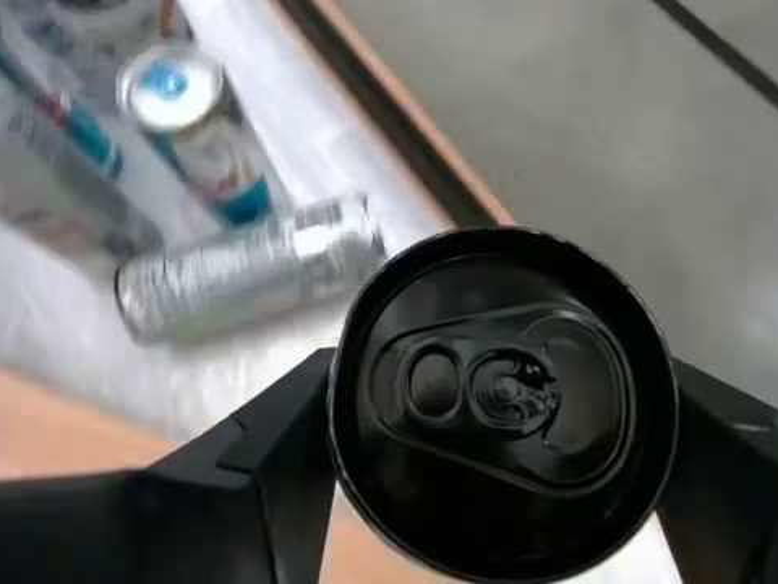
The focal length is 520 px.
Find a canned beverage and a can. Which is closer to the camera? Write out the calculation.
Canned beverage: at (196, 291), depth ≈ 30.3 cm
Can: at (174, 96), depth ≈ 25.4 cm
Comparison: 25.4 < 30.3
Closer: can
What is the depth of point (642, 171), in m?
1.363
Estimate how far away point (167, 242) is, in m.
0.373
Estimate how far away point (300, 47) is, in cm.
43.7
